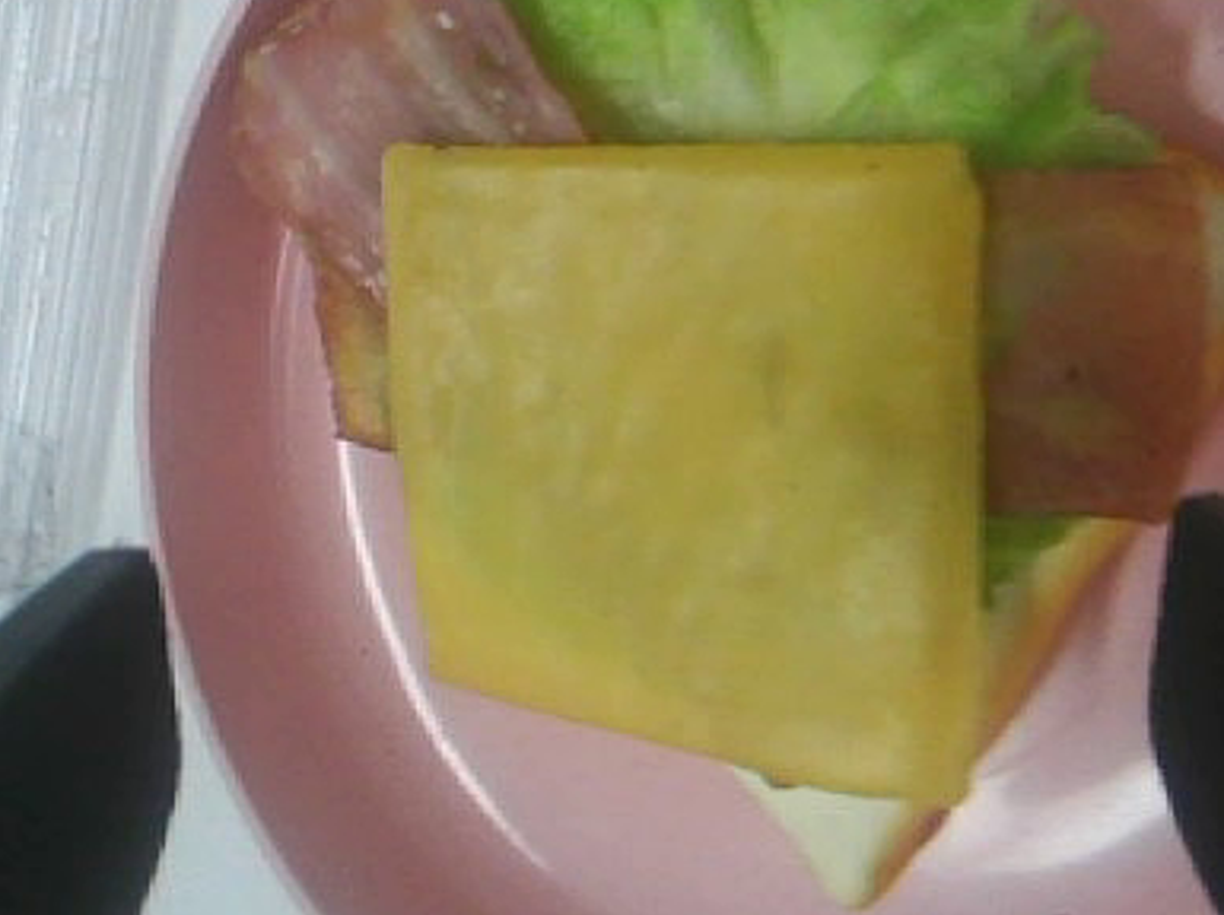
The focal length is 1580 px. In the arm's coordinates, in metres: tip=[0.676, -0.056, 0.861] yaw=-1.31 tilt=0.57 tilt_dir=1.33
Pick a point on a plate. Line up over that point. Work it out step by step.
Plate: pixel (538, 878)
Where the gripper would land: (953, 421)
Gap right in the image ≈ -0.073 m
Gap up in the image ≈ -0.087 m
Image right, in the arm's axes = (cos(yaw), sin(yaw)) = (cos(-1.31), sin(-1.31)) = (0.258, -0.966)
Image up, in the arm's axes = (-sin(yaw), cos(yaw)) = (0.966, 0.258)
Move = gap right × image right + gap up × image up = -0.073 × (0.258, -0.966) + (-0.087) × (0.966, 0.258) = (-0.103, 0.048) m
Target = tip + move = (0.676, -0.056) + (-0.103, 0.048) = (0.573, -0.008) m
Length of the move = √((-0.103)² + 0.048²) = 0.114 m
Already lined up (within 0.02 m)? 0.114 ≥ 0.02, so no
